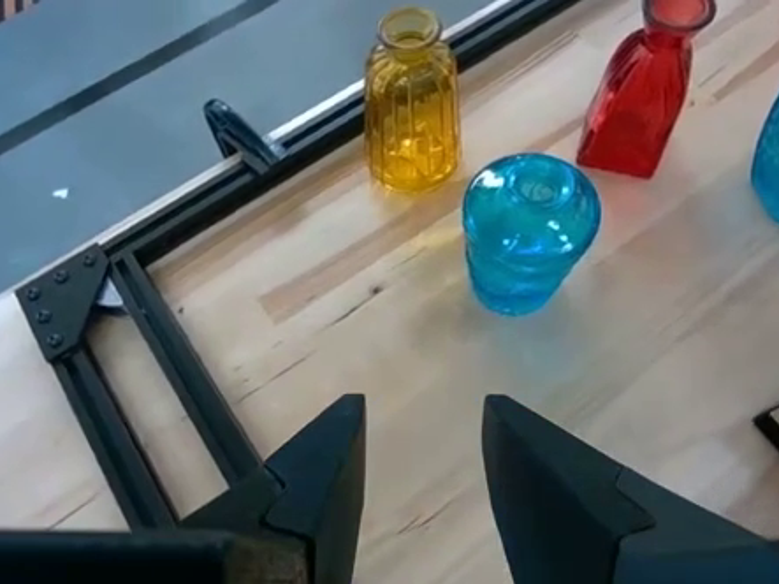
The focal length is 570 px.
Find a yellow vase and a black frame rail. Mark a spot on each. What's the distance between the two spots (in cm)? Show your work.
Yellow vase: pixel (414, 148), depth: about 35.9 cm
Black frame rail: pixel (62, 298), depth: about 35.5 cm
Gap across the image: about 24.0 cm
Depth gap = 35.9 - 35.5 = 0.4 cm
Total distance = sqrt(gap across the image^2 + depth gap^2) = sqrt(24.0^2 + 0.4^2) = 24.0 cm
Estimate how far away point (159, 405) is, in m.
0.340
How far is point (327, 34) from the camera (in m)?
1.689
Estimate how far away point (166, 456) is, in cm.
32.7
